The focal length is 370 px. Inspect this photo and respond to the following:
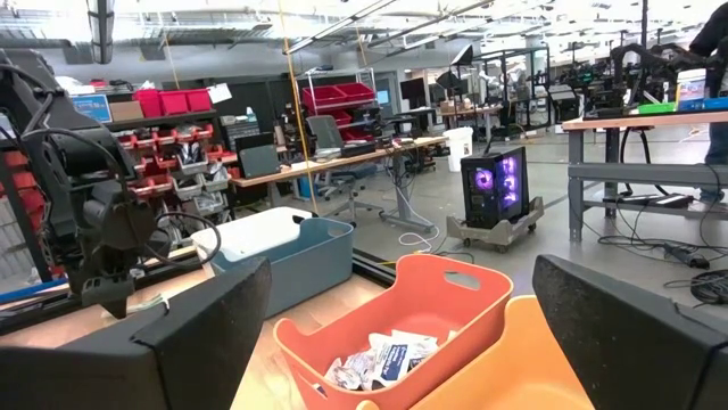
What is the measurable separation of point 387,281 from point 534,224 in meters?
2.389

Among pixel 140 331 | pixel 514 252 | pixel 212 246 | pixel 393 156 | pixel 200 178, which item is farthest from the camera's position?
pixel 393 156

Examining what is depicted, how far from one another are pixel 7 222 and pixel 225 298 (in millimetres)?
3538

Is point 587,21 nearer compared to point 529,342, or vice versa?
point 529,342

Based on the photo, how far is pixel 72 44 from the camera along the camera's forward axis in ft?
13.441

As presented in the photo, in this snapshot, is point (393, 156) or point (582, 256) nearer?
point (582, 256)

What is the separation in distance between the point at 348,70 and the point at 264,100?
5.181 ft

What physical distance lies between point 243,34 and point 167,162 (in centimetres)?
338.8

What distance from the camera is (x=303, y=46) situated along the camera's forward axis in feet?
15.820

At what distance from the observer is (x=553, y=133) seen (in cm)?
483.2

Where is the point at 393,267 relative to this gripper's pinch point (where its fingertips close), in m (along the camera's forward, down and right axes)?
(0.451, 0.073, 0.032)

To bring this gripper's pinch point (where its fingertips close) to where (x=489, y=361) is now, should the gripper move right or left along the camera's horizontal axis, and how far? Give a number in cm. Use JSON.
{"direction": "right", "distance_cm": 9.1}

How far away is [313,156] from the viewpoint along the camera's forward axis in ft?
9.526

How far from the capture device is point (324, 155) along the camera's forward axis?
2794 millimetres

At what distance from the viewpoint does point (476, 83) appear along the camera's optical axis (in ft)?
16.018

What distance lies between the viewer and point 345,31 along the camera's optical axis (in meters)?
4.865

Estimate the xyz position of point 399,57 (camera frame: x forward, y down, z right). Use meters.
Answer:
(5.010, -2.032, 0.472)

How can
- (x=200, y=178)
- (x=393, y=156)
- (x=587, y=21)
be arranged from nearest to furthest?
(x=200, y=178) → (x=393, y=156) → (x=587, y=21)

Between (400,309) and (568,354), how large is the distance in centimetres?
36.0

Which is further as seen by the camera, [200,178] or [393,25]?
[393,25]

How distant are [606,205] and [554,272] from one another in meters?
2.778

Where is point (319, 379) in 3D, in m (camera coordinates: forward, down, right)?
(0.266, 0.126, -0.034)

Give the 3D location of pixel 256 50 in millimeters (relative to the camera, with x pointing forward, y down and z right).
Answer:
(4744, -2017, -1408)

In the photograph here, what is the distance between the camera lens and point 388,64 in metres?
5.012

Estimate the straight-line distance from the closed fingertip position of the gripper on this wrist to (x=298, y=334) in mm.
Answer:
274

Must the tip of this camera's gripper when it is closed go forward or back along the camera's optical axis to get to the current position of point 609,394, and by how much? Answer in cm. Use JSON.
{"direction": "back", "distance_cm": 3.1}

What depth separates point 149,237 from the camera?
471 mm
